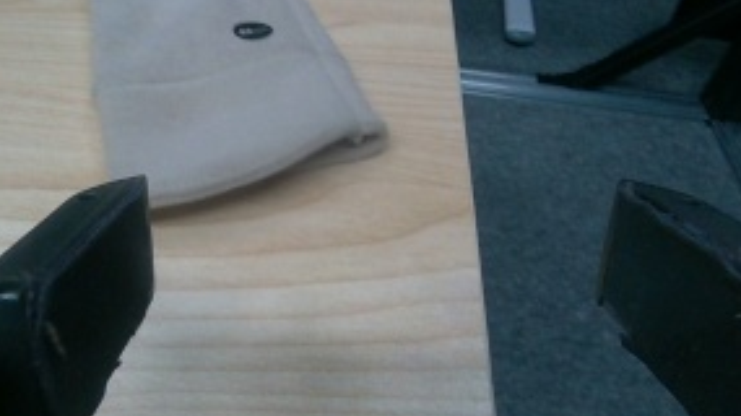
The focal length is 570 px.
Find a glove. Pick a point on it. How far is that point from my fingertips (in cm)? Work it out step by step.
Where the fingertips would meet: pixel (363, 217), depth ≈ 11.2 cm
Glove: pixel (230, 97), depth ≈ 18.5 cm
Forward = object depth − fingertip depth = 18.5 − 11.2 = 7.3 cm
Right of the fingertips ≈ -3.8 cm
Down from the fingertips ≈ -3.5 cm
Distance = √(forward² + right² + down²) = √(7.3² + (-3.8)² + (-3.5)²) = 8.9 cm
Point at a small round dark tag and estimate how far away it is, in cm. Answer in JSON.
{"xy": [248, 29], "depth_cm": 21.0}
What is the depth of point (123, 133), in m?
0.18
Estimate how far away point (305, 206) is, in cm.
16.6
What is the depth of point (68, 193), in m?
0.17
